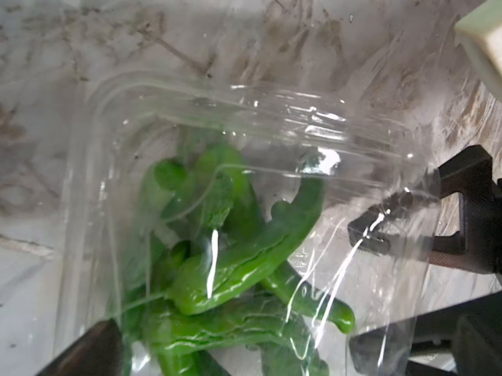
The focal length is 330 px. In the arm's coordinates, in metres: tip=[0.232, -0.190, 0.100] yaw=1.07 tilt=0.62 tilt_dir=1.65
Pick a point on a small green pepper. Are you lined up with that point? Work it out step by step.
Small green pepper: pixel (209, 284)
Spot straight below the gripper: (244, 276)
Offset right in the image: about -0.013 m
Offset up in the image: about 0.000 m
Image right, in the arm's axes = (cos(yaw), sin(yaw)) = (cos(1.07), sin(1.07)) = (0.480, 0.877)
Image up, in the arm's axes = (-sin(yaw), cos(yaw)) = (-0.877, 0.480)
Move = offset right * image right + offset up * image up = -0.013 * (0.480, 0.877) + 0.000 * (-0.877, 0.480) = (-0.006, -0.011) m
New position = tip + move = (0.232, -0.190) + (-0.006, -0.011) = (0.226, -0.201) m
Distance to move = sqrt((-0.006)^2 + (-0.011)^2) = 0.013 m
Lined up (within 0.02 m)? 0.013 < 0.02, so yes
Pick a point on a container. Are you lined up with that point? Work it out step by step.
Container: pixel (155, 128)
Spot straight below the gripper: (244, 276)
Offset right in the image: about -0.020 m
Offset up in the image: about 0.048 m
Image right, in the arm's axes = (cos(yaw), sin(yaw)) = (cos(1.07), sin(1.07)) = (0.480, 0.877)
Image up, in the arm's axes = (-sin(yaw), cos(yaw)) = (-0.877, 0.480)
Move = offset right * image right + offset up * image up = -0.020 * (0.480, 0.877) + 0.048 * (-0.877, 0.480) = (-0.052, 0.005) m
New position = tip + move = (0.232, -0.190) + (-0.052, 0.005) = (0.180, -0.185) m
Distance to move = sqrt((-0.052)^2 + 0.005^2) = 0.052 m
Lined up (within 0.02 m)? 0.052 >= 0.02, so no
